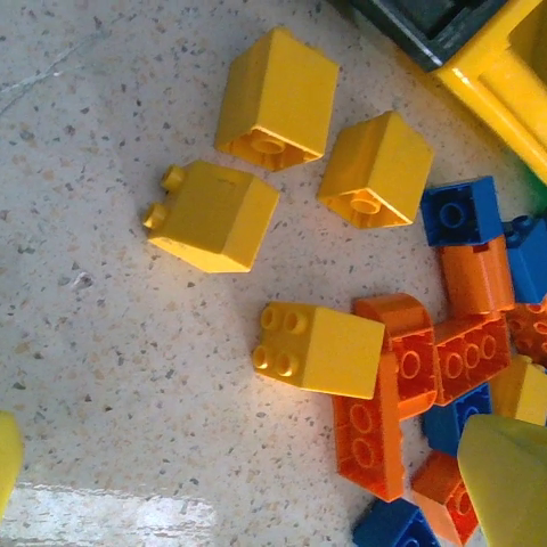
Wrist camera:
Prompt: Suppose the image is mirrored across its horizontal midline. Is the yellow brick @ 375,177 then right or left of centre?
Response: right

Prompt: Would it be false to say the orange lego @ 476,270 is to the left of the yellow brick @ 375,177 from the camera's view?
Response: yes

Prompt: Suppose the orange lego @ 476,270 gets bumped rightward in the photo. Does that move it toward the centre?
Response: no

